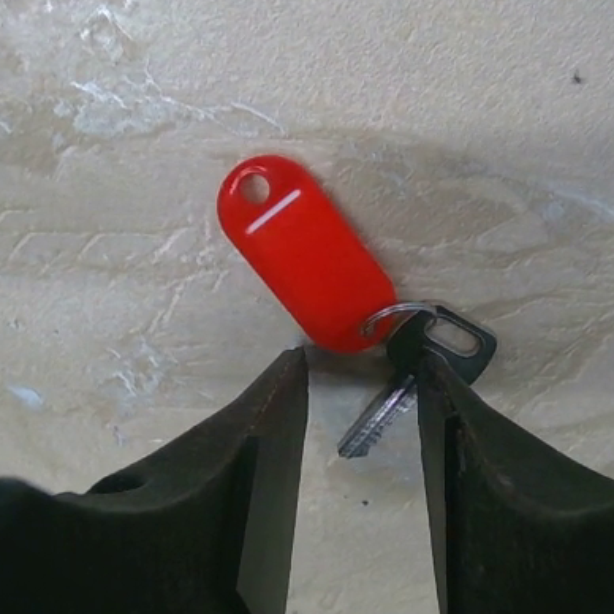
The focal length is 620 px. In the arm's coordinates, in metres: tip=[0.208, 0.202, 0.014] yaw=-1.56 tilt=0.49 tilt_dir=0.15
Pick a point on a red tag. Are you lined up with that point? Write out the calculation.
Red tag: at (279, 219)
Spot straight below the gripper: (361, 364)
Offset right in the picture ≈ -0.017 m
Offset up in the picture ≈ 0.039 m
Picture right, in the arm's axes = (cos(yaw), sin(yaw)) = (cos(-1.56), sin(-1.56)) = (0.011, -1.000)
Picture up, in the arm's axes = (-sin(yaw), cos(yaw)) = (1.000, 0.011)
Move = offset right × picture right + offset up × picture up = -0.017 × (0.011, -1.000) + 0.039 × (1.000, 0.011) = (0.039, 0.017) m
New position = tip + move = (0.208, 0.202) + (0.039, 0.017) = (0.247, 0.219) m
Length of the move = √(0.039² + 0.017²) = 0.043 m
Lined up (within 0.02 m)? 0.043 ≥ 0.02, so no
